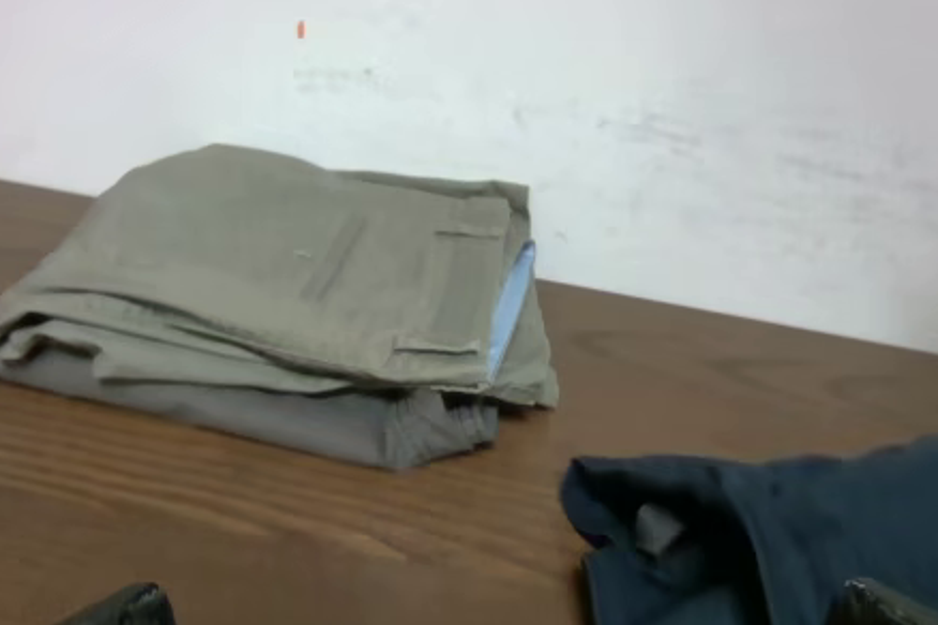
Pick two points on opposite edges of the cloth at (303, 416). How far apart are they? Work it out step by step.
Real size: about 25.8 cm
Opposite edges: (19, 384), (492, 438)
Size in pixels = sqrt((492 - 19)^2 + (438 - 384)^2) = 476 px
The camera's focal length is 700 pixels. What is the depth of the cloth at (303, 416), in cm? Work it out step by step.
Depth = focal length * real size / size in pixels = 700 * 25.8 / 476 = 37.9 cm
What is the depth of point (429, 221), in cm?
52.7
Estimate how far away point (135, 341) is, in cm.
36.4
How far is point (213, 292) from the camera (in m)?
0.390
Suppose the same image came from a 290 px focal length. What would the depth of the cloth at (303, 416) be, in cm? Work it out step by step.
Depth = focal length * real size / size in pixels = 290 * 25.8 / 476 = 15.7 cm
